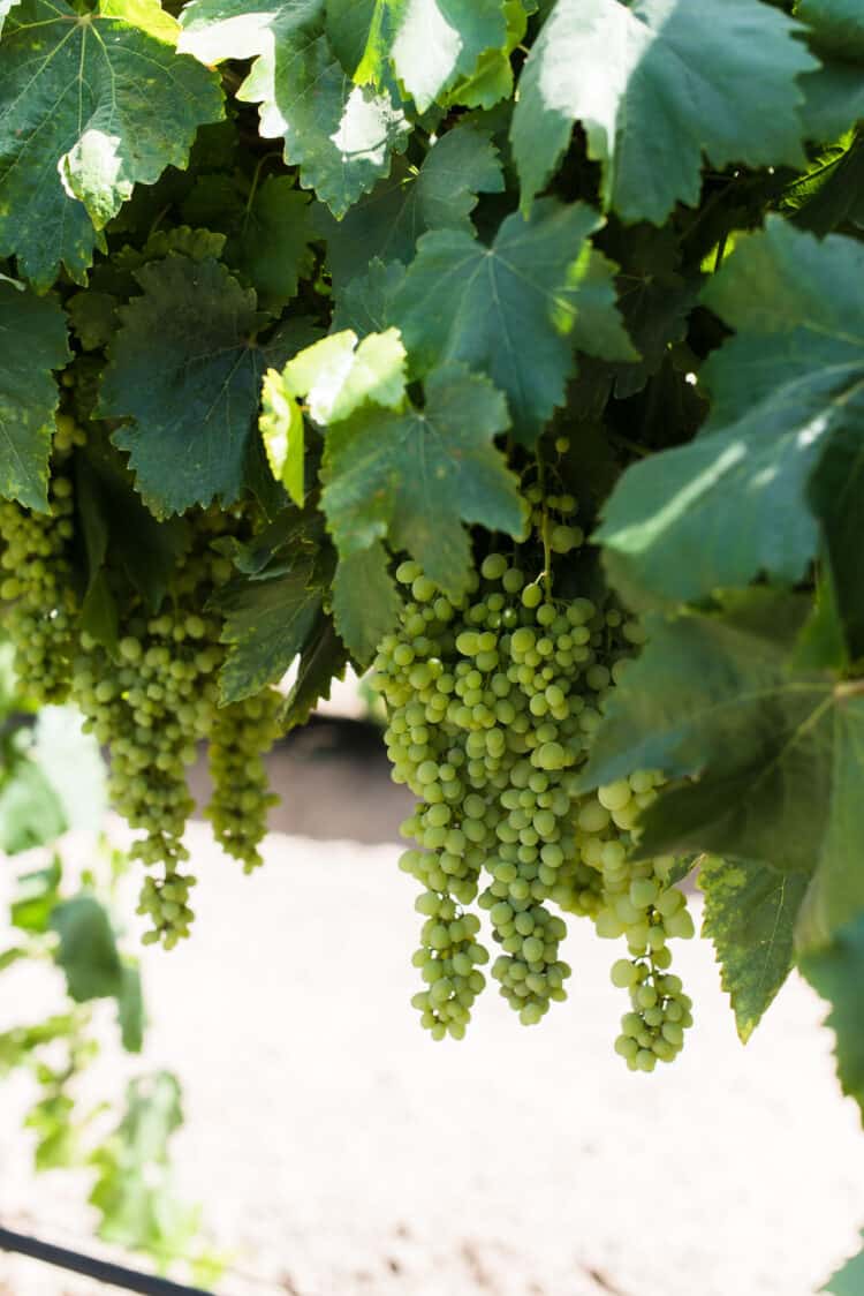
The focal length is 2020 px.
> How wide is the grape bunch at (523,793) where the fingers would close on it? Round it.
Around 4 inches, I'd say.
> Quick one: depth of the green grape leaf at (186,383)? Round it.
Roughly 36 inches.
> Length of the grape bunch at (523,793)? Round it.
Roughly 9 inches at its longest.
